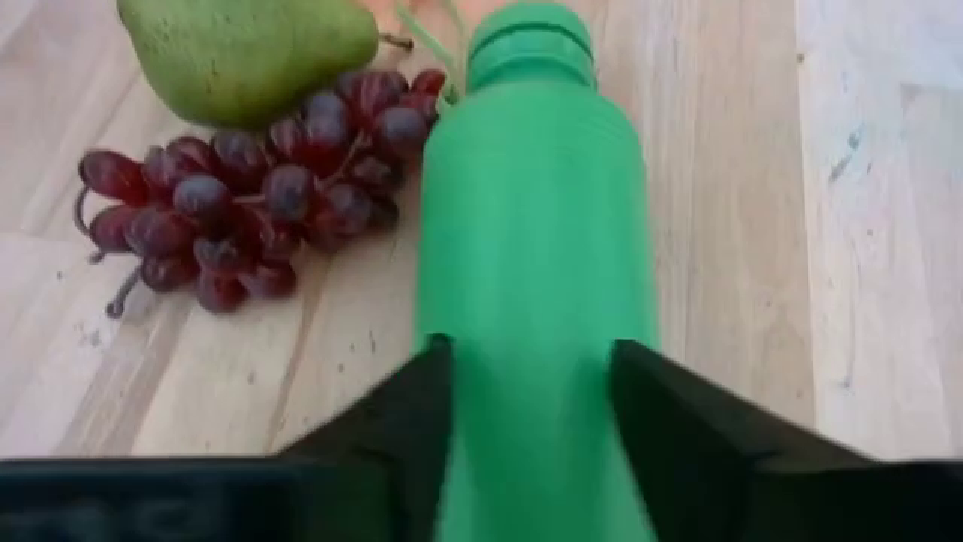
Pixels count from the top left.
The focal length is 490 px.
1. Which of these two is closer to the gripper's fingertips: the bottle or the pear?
The bottle.
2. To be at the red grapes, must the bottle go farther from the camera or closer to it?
Farther.
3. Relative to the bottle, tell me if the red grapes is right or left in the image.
Left.
